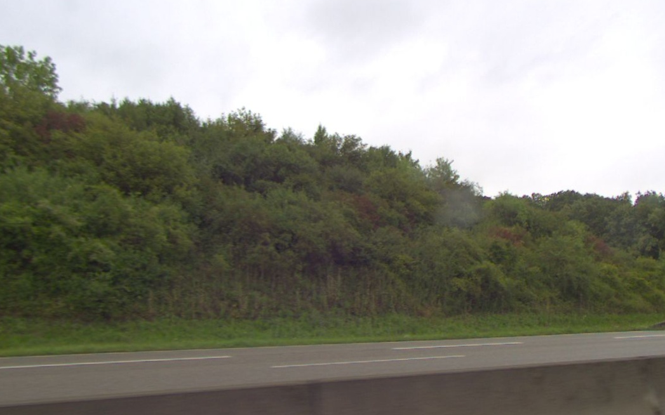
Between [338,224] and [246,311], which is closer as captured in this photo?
[246,311]

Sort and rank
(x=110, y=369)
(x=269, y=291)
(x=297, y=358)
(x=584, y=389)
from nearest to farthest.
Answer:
(x=584, y=389) < (x=110, y=369) < (x=297, y=358) < (x=269, y=291)

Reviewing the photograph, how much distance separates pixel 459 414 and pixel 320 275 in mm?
27298

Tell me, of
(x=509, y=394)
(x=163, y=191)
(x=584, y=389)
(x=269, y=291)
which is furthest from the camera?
(x=163, y=191)

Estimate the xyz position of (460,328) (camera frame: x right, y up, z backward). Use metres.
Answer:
(5.81, -5.27, -28.07)

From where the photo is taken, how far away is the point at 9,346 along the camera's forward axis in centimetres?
1913

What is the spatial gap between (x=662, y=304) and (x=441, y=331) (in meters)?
24.0

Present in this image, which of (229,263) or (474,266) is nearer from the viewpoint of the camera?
(229,263)

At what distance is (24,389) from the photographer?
999cm

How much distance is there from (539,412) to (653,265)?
1807 inches

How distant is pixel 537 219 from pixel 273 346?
34570 mm

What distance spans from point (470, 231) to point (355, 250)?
511 inches

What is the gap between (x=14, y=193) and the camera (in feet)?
82.2

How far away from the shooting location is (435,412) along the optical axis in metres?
5.03

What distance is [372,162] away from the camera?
46942 millimetres

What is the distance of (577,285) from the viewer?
3954 cm

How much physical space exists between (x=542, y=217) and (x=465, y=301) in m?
17.1

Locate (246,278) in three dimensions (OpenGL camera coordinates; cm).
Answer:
(-411, -327, -2959)

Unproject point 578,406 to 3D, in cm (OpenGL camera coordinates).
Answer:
(237, -184, -586)

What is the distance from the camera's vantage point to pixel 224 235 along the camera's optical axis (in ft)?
103

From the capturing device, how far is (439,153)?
2190 inches

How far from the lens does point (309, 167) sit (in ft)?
133

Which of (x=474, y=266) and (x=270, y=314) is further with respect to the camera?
(x=474, y=266)
